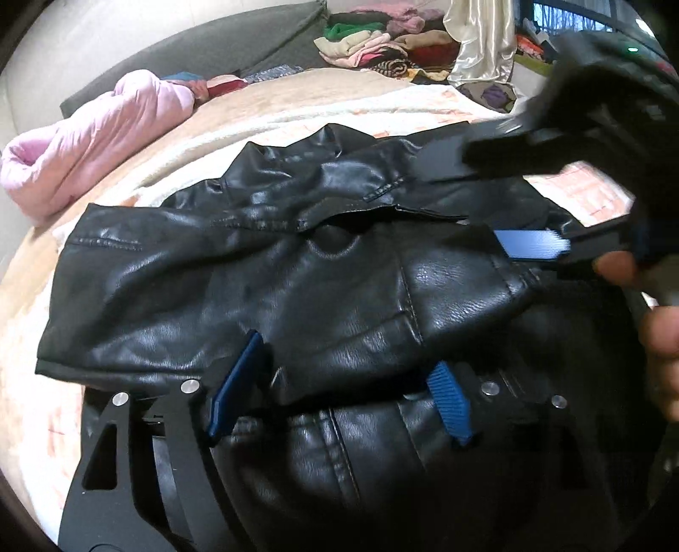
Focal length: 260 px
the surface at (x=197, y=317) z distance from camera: 137 millimetres
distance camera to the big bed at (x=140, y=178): 348 millimetres
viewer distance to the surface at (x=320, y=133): 334 millimetres
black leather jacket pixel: (x=263, y=272)
